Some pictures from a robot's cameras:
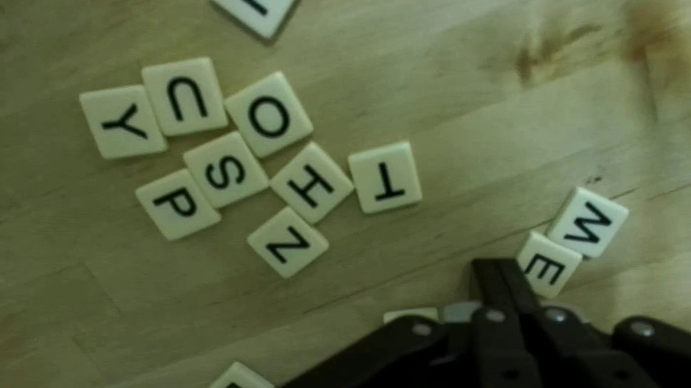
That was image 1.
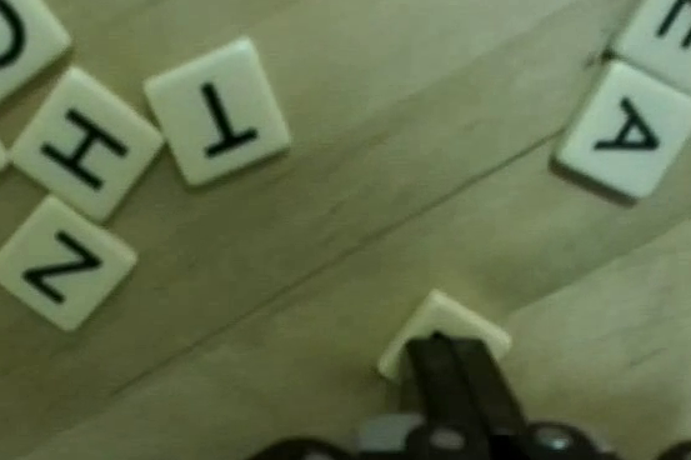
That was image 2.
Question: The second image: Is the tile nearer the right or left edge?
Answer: Left

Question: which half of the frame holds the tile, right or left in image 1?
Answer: Left

